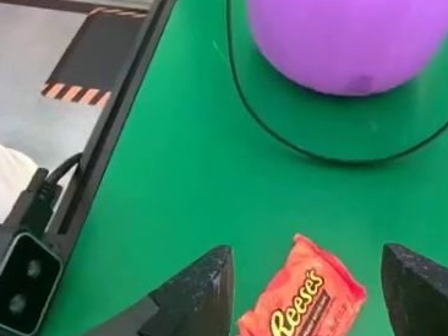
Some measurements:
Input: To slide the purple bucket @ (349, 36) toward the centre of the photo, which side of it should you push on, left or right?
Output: Right.
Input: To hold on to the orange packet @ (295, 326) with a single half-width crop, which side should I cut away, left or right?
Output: Left.
